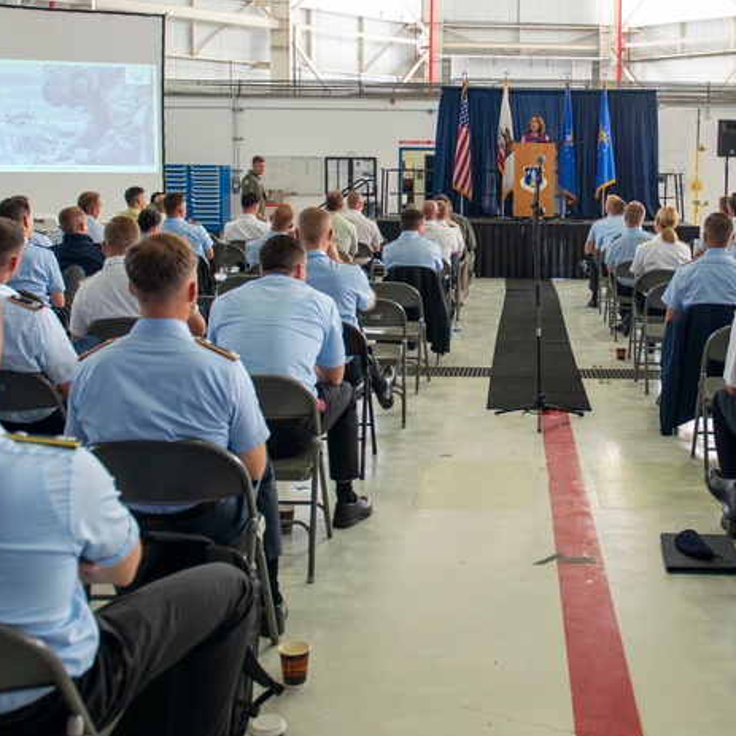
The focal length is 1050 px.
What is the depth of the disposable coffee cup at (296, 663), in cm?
308.8
